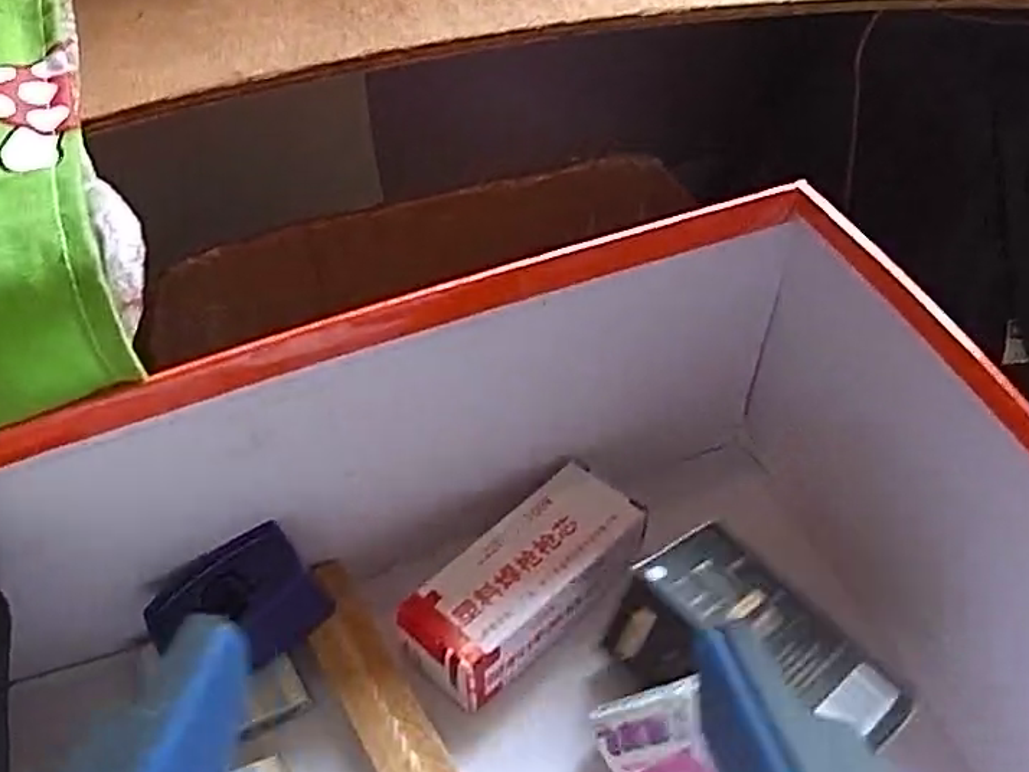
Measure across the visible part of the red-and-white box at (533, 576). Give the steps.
Physical span ≈ 8.0 cm
Edges: (424, 667), (628, 498)
Apparent span = √((628 - 424)² + (667 - 498)²) = 265 px
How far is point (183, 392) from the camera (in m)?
0.199
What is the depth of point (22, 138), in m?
0.188
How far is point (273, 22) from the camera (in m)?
0.313
